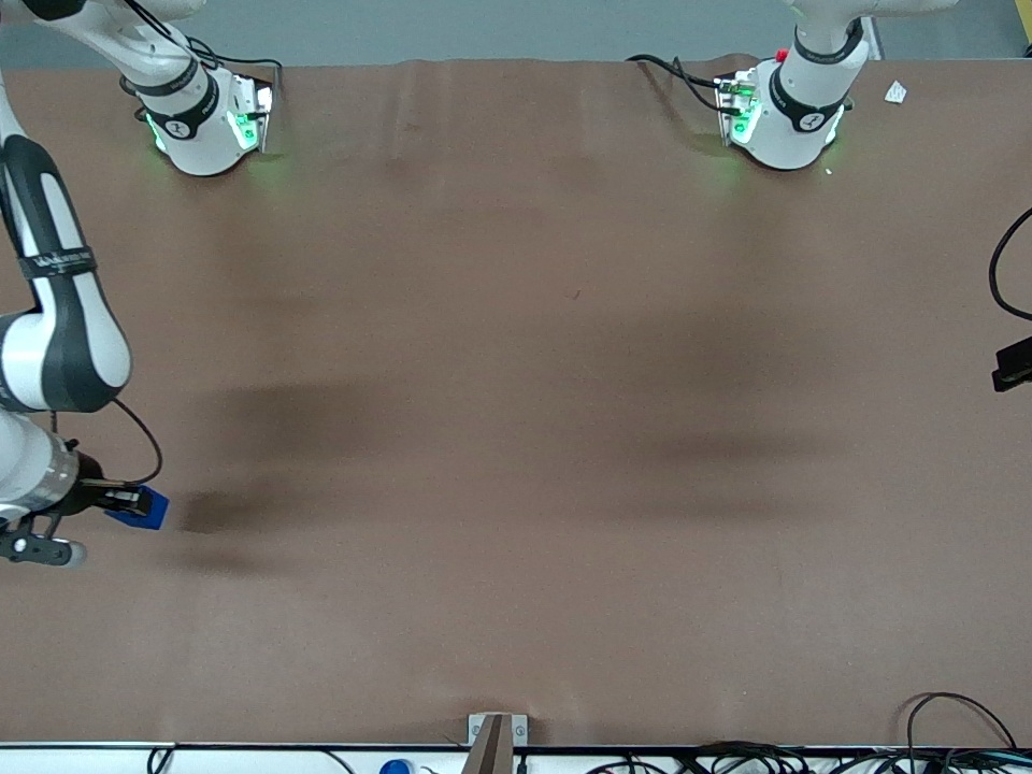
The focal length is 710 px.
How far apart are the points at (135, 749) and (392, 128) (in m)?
1.083
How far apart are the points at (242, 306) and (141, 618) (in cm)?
51.1
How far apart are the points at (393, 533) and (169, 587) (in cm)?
33.6
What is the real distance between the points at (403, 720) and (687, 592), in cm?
43.8
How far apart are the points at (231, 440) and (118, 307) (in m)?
0.324
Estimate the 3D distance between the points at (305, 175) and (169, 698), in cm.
88.3
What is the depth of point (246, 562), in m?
1.053
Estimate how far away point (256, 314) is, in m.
1.202
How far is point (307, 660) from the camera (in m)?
1.004
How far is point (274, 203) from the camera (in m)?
1.280
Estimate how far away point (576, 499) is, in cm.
107.2
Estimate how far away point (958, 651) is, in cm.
98.7
